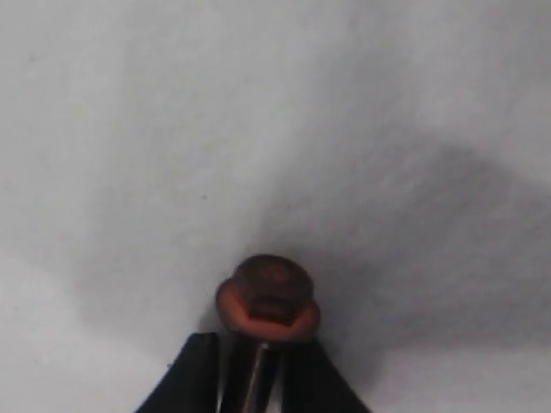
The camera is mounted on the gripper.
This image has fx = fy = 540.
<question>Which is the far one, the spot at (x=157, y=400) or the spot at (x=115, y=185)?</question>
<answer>spot at (x=115, y=185)</answer>
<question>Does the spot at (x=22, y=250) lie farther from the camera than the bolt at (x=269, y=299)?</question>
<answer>Yep</answer>
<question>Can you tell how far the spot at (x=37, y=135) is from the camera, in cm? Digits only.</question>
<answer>11.9</answer>
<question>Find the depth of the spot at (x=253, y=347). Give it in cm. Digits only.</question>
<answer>10.1</answer>
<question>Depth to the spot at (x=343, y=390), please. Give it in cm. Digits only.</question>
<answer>9.3</answer>
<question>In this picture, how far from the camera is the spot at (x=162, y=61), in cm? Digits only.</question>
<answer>10.8</answer>
